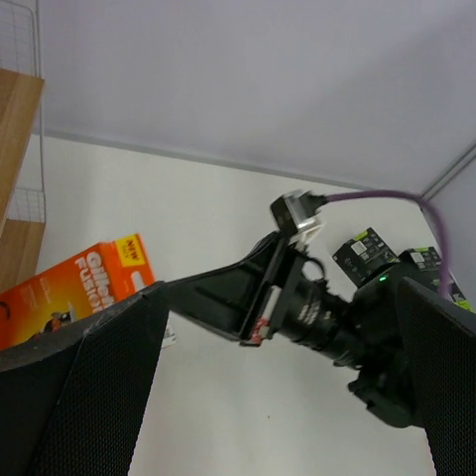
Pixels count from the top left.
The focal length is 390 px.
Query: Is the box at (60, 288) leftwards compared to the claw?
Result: Yes.
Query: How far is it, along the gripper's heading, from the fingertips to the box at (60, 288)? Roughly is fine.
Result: 8 centimeters.
